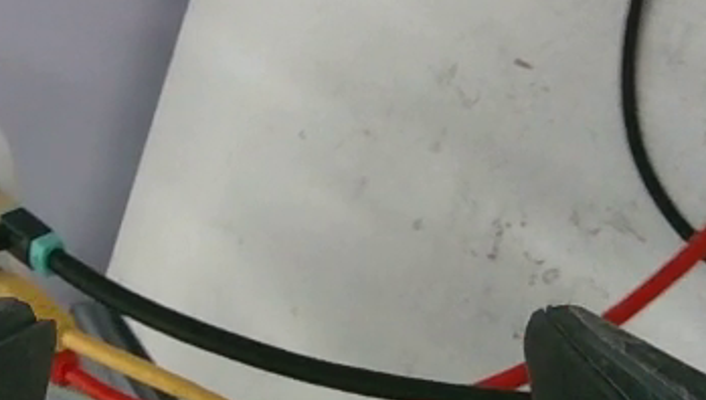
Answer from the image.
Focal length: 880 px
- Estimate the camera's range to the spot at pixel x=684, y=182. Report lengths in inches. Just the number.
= 15.3
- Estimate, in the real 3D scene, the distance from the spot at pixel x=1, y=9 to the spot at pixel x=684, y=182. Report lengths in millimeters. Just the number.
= 568
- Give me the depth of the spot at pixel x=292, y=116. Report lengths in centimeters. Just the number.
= 62.6
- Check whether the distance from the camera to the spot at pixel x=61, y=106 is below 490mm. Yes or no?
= No.
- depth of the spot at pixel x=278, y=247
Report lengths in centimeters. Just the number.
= 61.8
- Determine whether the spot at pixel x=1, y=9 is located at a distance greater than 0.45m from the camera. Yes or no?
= Yes.
